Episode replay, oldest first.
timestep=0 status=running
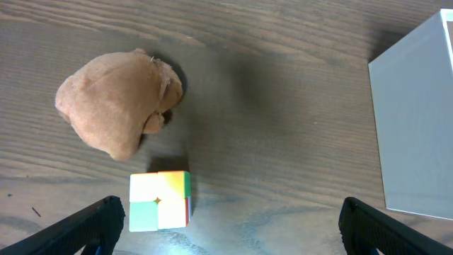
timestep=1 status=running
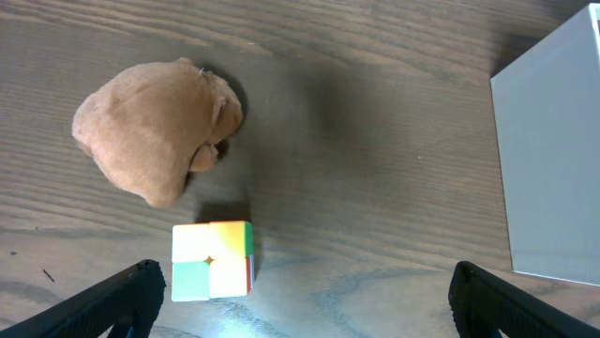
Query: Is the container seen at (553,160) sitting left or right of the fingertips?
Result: right
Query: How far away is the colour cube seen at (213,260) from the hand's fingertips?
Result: 12.6 centimetres
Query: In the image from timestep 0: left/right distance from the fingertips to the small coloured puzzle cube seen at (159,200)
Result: 6.1 centimetres left
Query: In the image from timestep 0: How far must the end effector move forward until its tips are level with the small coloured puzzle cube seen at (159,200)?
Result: 8.5 centimetres
